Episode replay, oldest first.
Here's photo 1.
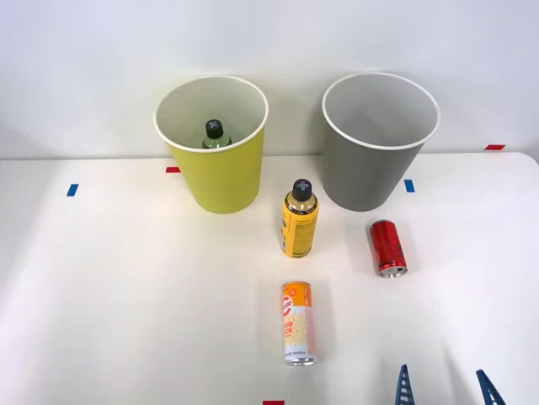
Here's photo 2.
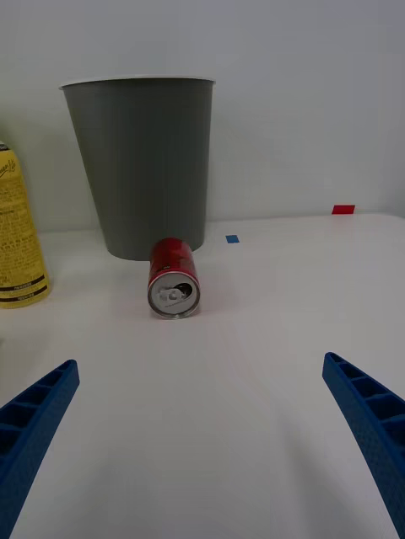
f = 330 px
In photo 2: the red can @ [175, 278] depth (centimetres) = 32.0
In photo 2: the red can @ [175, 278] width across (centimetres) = 4.8
